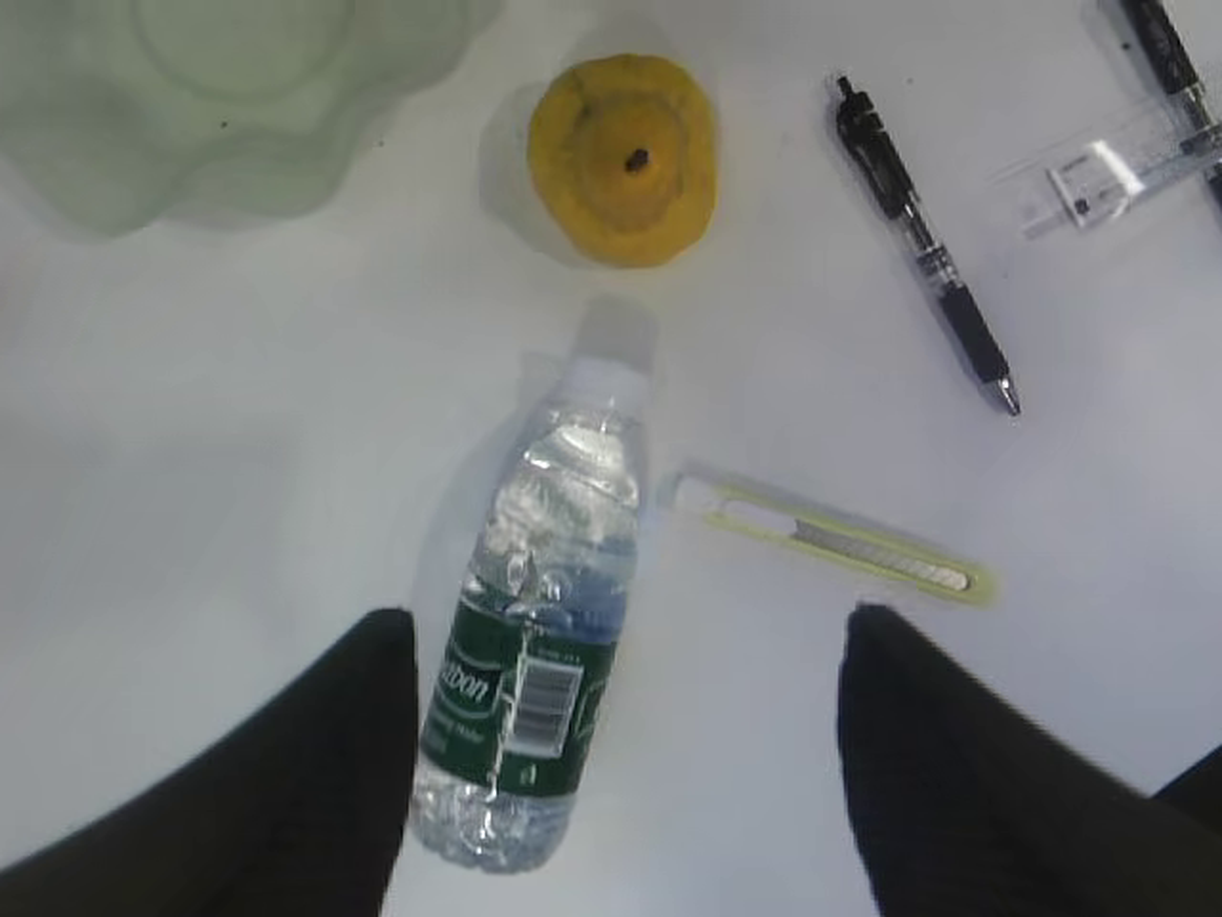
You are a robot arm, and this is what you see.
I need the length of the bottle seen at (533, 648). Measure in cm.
~21.0 cm

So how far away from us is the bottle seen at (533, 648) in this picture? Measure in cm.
~32.0 cm

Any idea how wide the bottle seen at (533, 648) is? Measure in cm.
~5.8 cm

